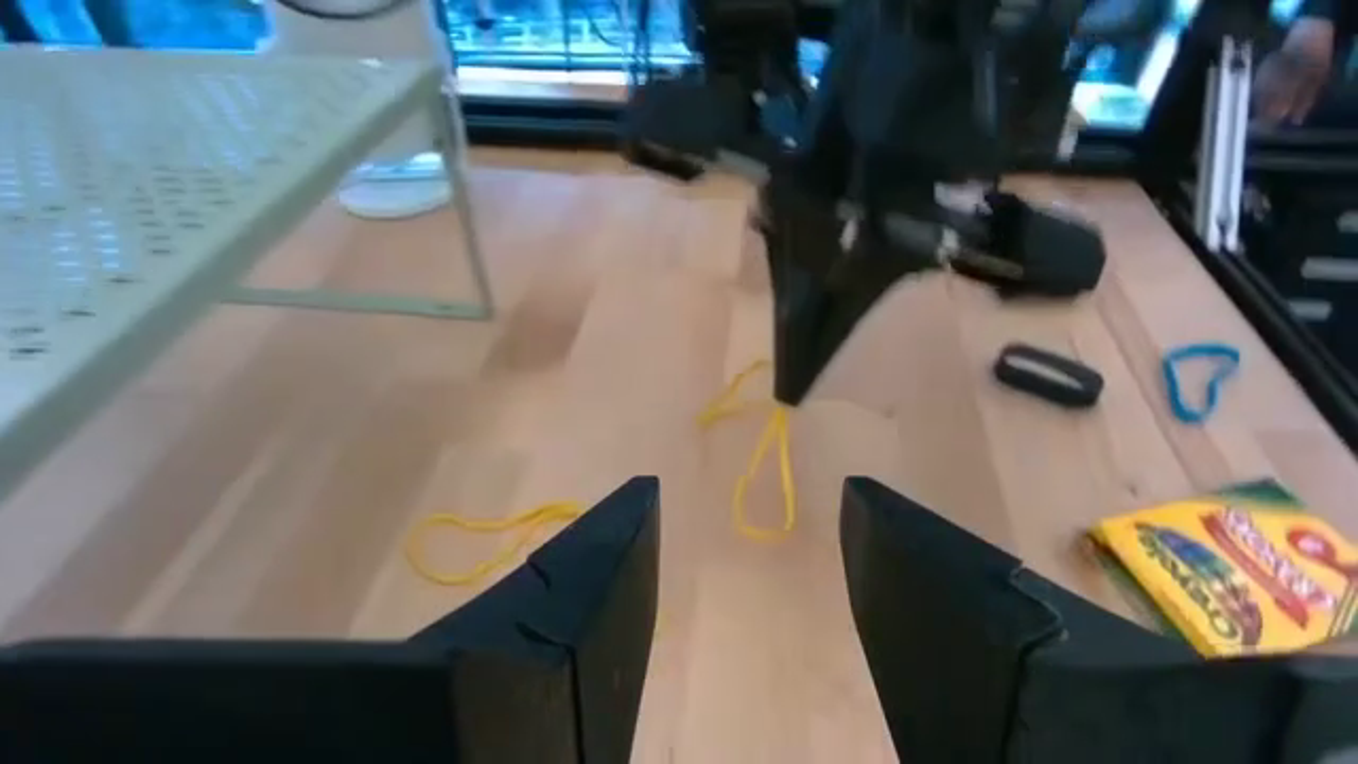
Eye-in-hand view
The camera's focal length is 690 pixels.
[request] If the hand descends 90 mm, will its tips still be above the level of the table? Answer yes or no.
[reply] Yes.
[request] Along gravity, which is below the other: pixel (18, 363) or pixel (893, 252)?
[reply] Pixel (893, 252).
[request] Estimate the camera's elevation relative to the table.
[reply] About 262 mm.
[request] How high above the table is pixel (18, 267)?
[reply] About 151 mm.
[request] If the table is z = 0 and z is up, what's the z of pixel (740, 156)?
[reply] About 153 mm.
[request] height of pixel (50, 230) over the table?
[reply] About 151 mm.
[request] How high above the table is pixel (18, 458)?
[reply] About 146 mm.
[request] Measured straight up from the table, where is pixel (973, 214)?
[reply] About 135 mm.
